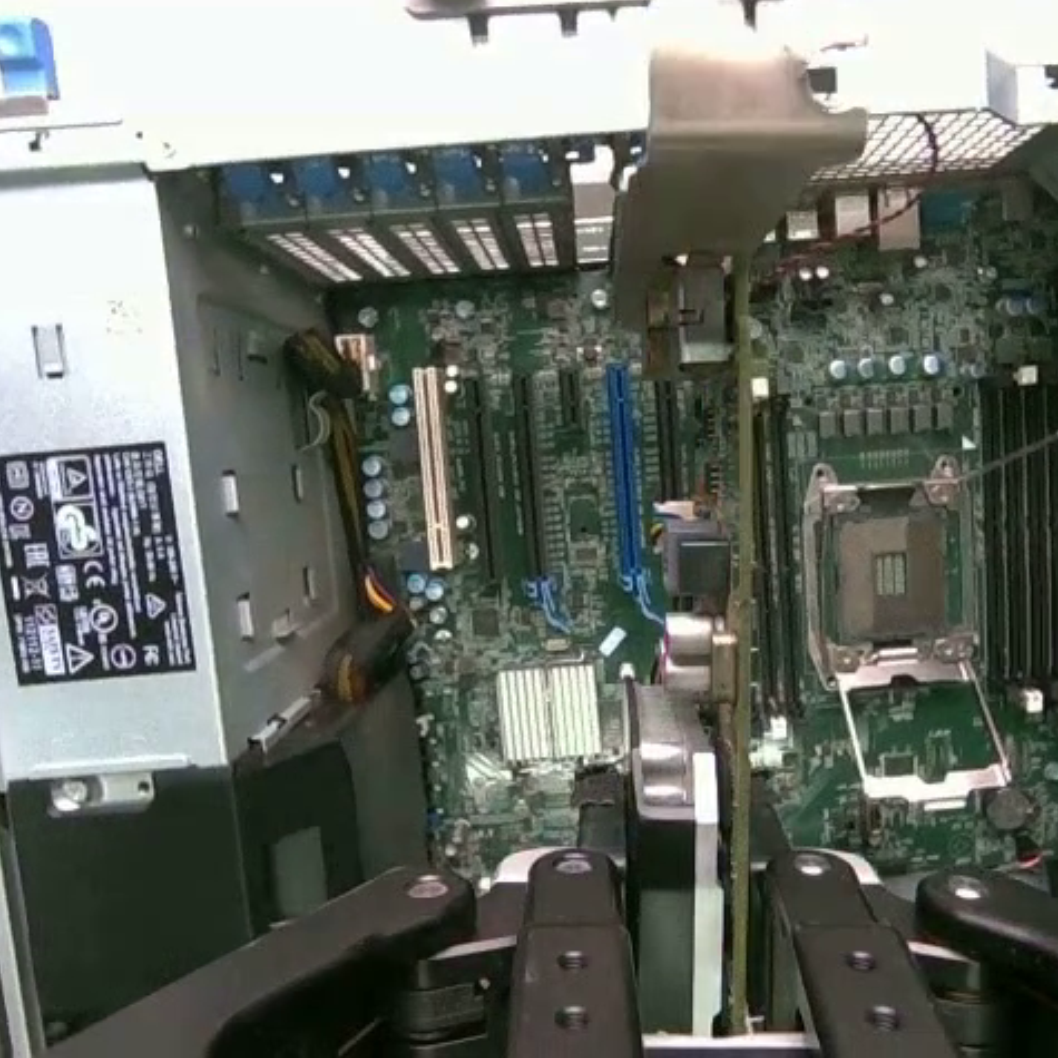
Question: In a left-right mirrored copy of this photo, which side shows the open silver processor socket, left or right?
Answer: Left

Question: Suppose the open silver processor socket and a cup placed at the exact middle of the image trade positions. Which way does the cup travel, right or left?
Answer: Right

